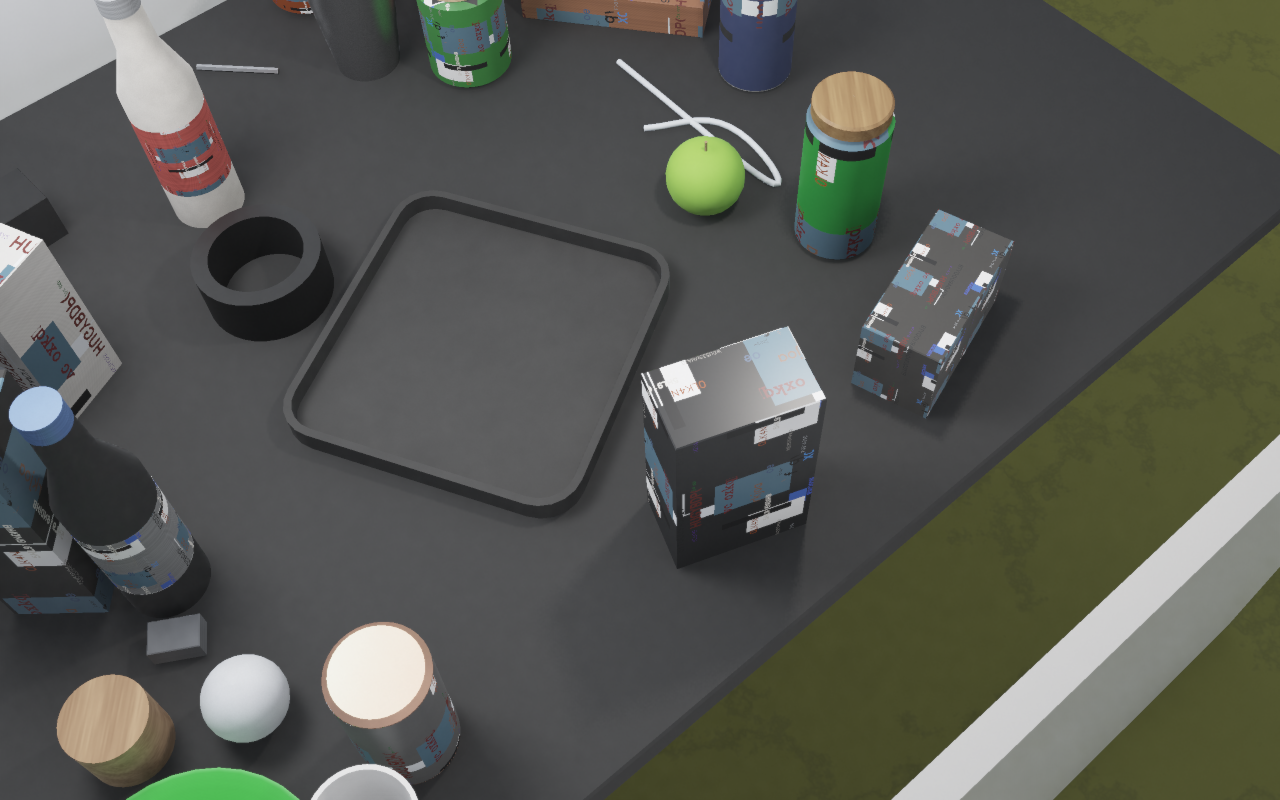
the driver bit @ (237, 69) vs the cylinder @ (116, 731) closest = the cylinder
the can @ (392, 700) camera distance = 76.9 centimetres
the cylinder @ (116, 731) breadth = 7.4 centimetres
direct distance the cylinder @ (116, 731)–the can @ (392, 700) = 20.2 centimetres
